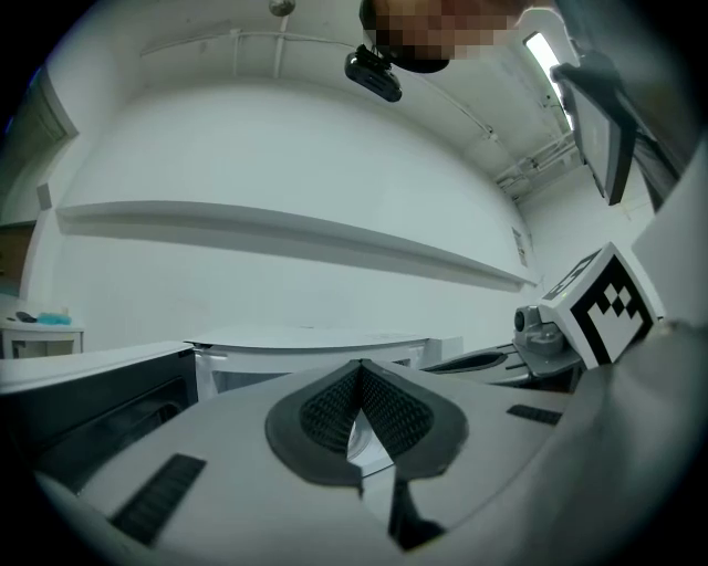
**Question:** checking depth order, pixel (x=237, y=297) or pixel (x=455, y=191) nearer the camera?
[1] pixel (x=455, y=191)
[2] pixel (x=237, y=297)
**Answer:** [2]

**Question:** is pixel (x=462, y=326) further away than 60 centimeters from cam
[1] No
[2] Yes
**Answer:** [2]

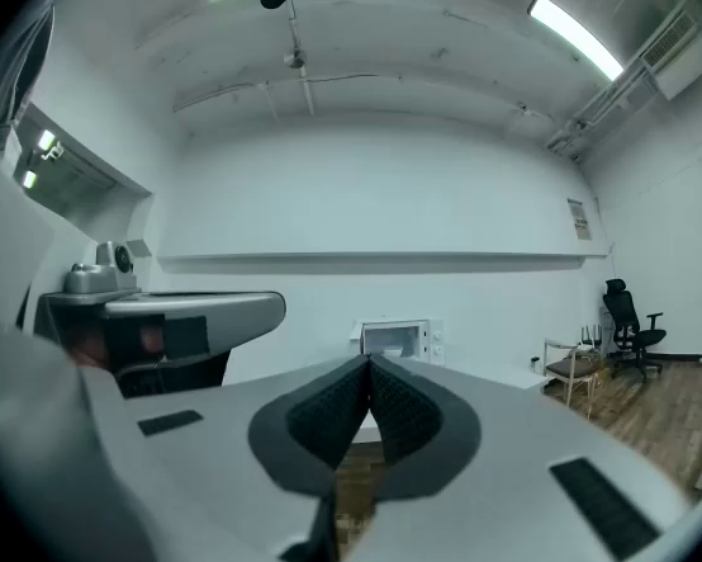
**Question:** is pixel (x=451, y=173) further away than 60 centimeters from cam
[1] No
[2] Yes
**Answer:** [2]

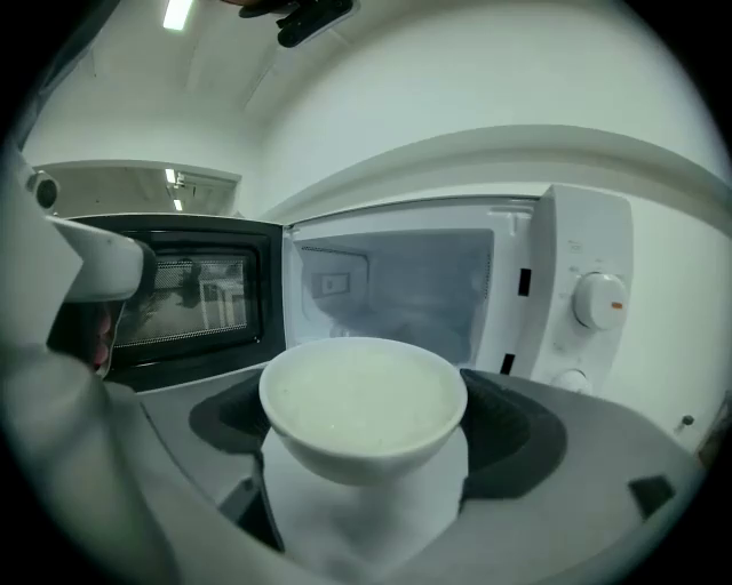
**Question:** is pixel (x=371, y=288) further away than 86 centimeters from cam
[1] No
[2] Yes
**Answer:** [1]

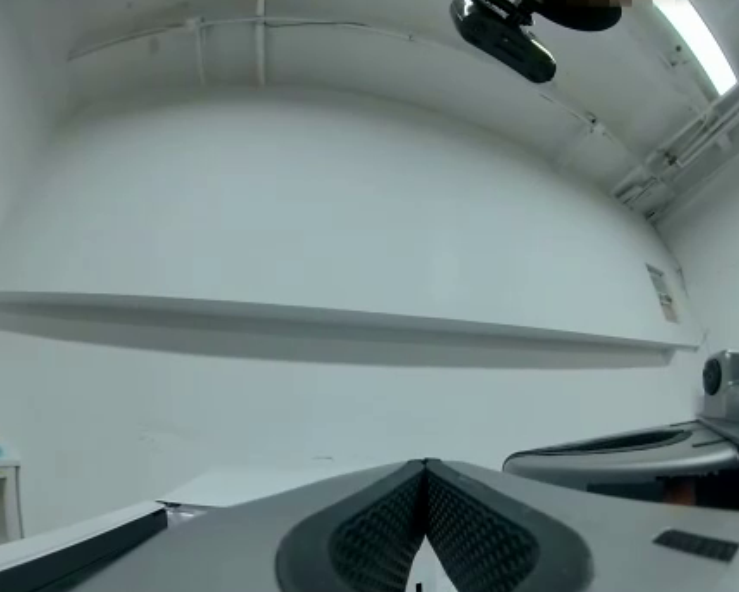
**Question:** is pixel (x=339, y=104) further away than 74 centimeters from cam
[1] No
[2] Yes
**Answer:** [2]

